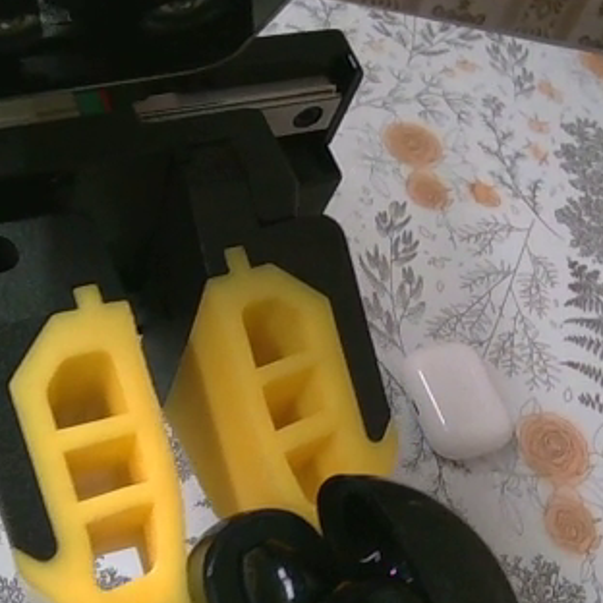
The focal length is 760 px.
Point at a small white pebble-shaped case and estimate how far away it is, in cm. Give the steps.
Position in the image: (460, 412)
Edge pixels: (432, 344), (480, 454)
Size in pixels = √((480 − 432)² + (454 − 344)²) = 120 px
True size ≈ 5.8 cm
Depth = focal length × true size / size in pixels = 760 × 5.8 / 120 = 36.7 cm
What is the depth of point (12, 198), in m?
0.11
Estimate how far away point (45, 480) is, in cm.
10.5
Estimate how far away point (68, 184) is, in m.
0.12
